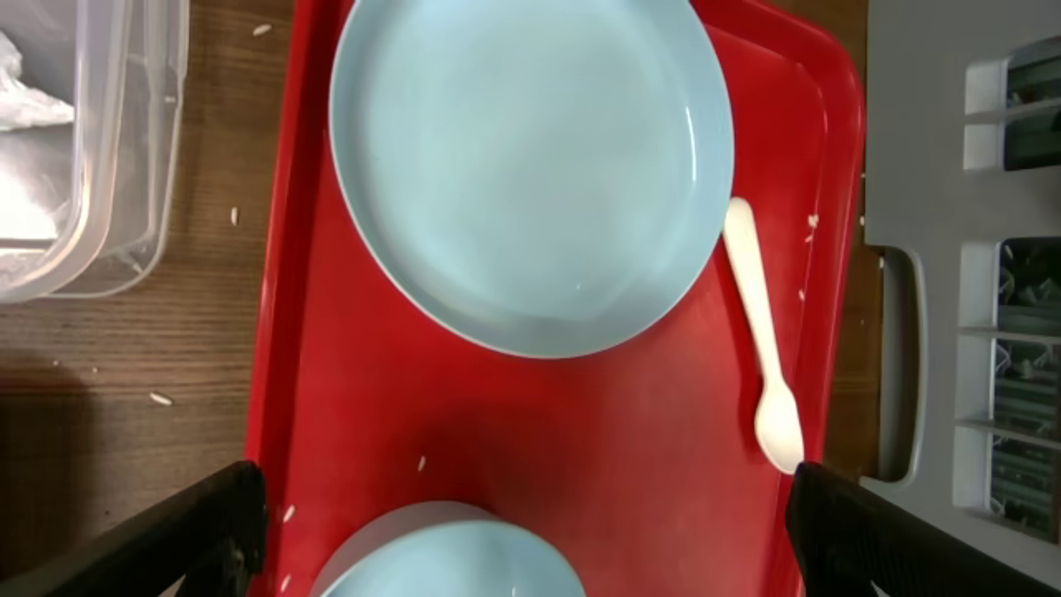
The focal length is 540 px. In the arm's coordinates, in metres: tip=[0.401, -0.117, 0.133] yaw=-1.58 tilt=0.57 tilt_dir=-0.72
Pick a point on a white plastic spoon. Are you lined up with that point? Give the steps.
White plastic spoon: pixel (763, 339)
Spot straight below the gripper: (398, 368)
Offset right in the image ≈ 0.195 m
Offset up in the image ≈ 0.007 m
Image right, in the arm's axes = (cos(yaw), sin(yaw)) = (cos(-1.58), sin(-1.58)) = (-0.009, -1.000)
Image up, in the arm's axes = (-sin(yaw), cos(yaw)) = (1.000, -0.009)
Move = offset right · image right + offset up · image up = 0.195 · (-0.009, -1.000) + 0.007 · (1.000, -0.009) = (0.005, -0.195) m
Target = tip + move = (0.401, -0.117) + (0.005, -0.195) = (0.406, -0.312) m
Distance to move = √(0.005² + (-0.195)²) = 0.195 m
Lined up (within 0.02 m)? 0.195 ≥ 0.02, so no
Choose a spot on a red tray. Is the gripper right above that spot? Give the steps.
Red tray: pixel (665, 448)
Spot straight below the gripper: (398, 368)
Offset right in the image ≈ 0.138 m
Offset up in the image ≈ -0.050 m
Image right, in the arm's axes = (cos(yaw), sin(yaw)) = (cos(-1.58), sin(-1.58)) = (-0.009, -1.000)
Image up, in the arm's axes = (-sin(yaw), cos(yaw)) = (1.000, -0.009)
Move = offset right · image right + offset up · image up = 0.138 · (-0.009, -1.000) + (-0.050) · (1.000, -0.009) = (-0.051, -0.138) m
Target = tip + move = (0.401, -0.117) + (-0.051, -0.138) = (0.350, -0.255) m
Distance to move = √((-0.051)² + (-0.138)²) = 0.147 m
Lined up (within 0.02 m)? 0.147 ≥ 0.02, so no
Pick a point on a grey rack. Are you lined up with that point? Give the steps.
Grey rack: pixel (960, 249)
Spot straight below the gripper: (398, 368)
Offset right in the image ≈ 0.294 m
Offset up in the image ≈ 0.058 m
Image right, in the arm's axes = (cos(yaw), sin(yaw)) = (cos(-1.58), sin(-1.58)) = (-0.009, -1.000)
Image up, in the arm's axes = (-sin(yaw), cos(yaw)) = (1.000, -0.009)
Move = offset right · image right + offset up · image up = 0.294 · (-0.009, -1.000) + 0.058 · (1.000, -0.009) = (0.055, -0.295) m
Target = tip + move = (0.401, -0.117) + (0.055, -0.295) = (0.456, -0.412) m
Distance to move = √(0.055² + (-0.295)²) = 0.300 m
Lined up (within 0.02 m)? 0.300 ≥ 0.02, so no
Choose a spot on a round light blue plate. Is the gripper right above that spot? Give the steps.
Round light blue plate: pixel (531, 166)
Spot straight below the gripper: (398, 368)
Offset right in the image ≈ 0.057 m
Offset up in the image ≈ 0.089 m
Image right, in the arm's axes = (cos(yaw), sin(yaw)) = (cos(-1.58), sin(-1.58)) = (-0.009, -1.000)
Image up, in the arm's axes = (-sin(yaw), cos(yaw)) = (1.000, -0.009)
Move = offset right · image right + offset up · image up = 0.057 · (-0.009, -1.000) + 0.089 · (1.000, -0.009) = (0.088, -0.058) m
Target = tip + move = (0.401, -0.117) + (0.088, -0.058) = (0.489, -0.175) m
Distance to move = √(0.088² + (-0.058)²) = 0.105 m
Lined up (within 0.02 m)? 0.105 ≥ 0.02, so no
